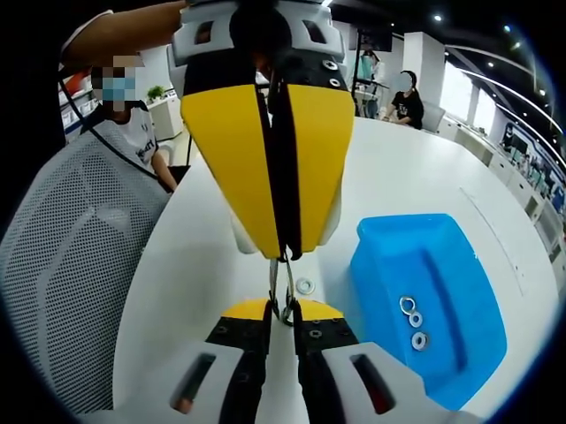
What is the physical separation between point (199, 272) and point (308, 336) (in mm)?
125

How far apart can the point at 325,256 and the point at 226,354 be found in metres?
0.135

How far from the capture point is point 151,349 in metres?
0.094

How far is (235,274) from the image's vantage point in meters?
0.157

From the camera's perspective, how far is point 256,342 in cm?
6.2

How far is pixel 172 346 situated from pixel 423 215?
0.806 feet

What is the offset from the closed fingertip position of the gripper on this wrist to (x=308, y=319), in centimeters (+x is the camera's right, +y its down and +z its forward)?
(0.7, -1.4, -4.8)

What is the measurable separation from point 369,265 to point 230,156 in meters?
0.117

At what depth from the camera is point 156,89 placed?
7.067 ft

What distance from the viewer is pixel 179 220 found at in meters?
0.203

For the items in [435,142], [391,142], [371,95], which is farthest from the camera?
[371,95]

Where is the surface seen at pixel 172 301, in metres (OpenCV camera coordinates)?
(-0.099, 0.076, 0.130)

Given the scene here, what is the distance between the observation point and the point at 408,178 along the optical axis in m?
0.286

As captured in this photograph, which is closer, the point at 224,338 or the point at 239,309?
the point at 224,338

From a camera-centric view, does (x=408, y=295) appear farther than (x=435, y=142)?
No

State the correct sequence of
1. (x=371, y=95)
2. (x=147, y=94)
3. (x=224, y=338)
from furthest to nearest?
(x=147, y=94)
(x=371, y=95)
(x=224, y=338)

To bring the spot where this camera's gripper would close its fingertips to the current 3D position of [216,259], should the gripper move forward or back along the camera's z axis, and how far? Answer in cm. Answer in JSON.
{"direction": "forward", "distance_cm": 4.2}

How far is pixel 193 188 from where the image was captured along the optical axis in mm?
250

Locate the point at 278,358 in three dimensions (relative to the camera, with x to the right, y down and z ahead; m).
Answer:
(-0.005, 0.102, 0.106)

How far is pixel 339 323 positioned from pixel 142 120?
83.8 cm

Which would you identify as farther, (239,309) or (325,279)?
(325,279)

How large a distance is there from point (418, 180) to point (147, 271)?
17.18 inches

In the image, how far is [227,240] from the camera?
0.605 feet

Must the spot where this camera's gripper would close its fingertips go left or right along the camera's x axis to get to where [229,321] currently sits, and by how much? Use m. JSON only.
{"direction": "left", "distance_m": 0.030}

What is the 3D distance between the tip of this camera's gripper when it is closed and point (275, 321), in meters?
0.023

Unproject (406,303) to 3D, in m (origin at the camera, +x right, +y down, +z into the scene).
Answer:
(0.108, 0.079, 0.128)

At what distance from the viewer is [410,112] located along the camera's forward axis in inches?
55.82
